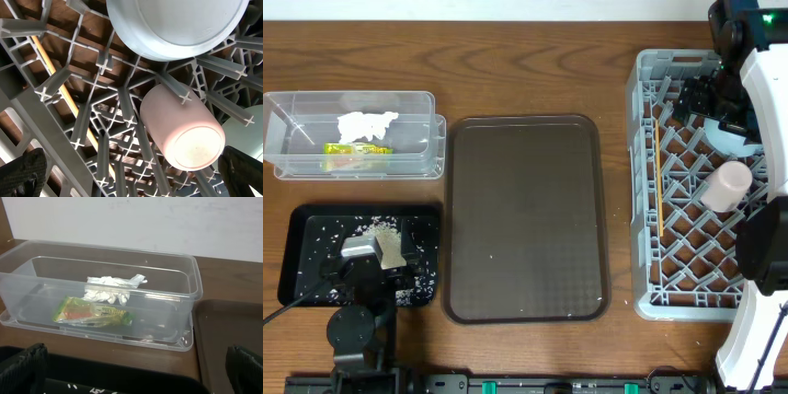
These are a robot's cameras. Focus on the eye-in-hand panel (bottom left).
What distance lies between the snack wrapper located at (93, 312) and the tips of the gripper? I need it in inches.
8.3 in
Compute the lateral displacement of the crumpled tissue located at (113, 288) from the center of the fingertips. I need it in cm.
left 3.0 cm
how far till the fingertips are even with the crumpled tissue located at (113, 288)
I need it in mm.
159 mm
